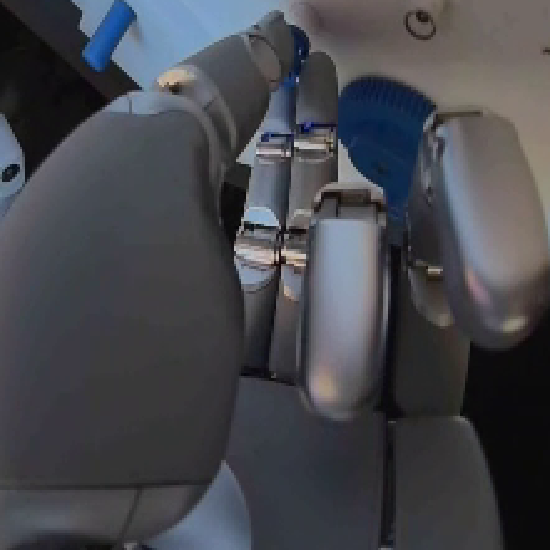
Q: Which of the two, point (401,85) or point (474,83), is further from the camera?
Options: point (474,83) | point (401,85)
A: point (401,85)
Q: Does point (471,51) lie farther from the camera than point (359,120)?
Options: No | Yes
A: No
Q: For this image, determine the depth of point (377,11).
Options: 10.2 cm | 6.2 cm
A: 10.2 cm
